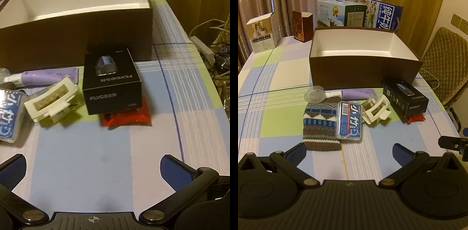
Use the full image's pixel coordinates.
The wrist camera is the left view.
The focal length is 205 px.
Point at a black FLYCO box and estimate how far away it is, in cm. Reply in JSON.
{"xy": [112, 84], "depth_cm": 26.8}
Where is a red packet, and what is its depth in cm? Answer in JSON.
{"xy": [127, 117], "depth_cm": 30.2}
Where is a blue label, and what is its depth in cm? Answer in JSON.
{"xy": [3, 117], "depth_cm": 31.1}
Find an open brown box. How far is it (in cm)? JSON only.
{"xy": [66, 38], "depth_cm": 35.5}
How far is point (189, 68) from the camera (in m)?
0.361
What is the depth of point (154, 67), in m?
0.376
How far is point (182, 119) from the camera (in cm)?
30.1
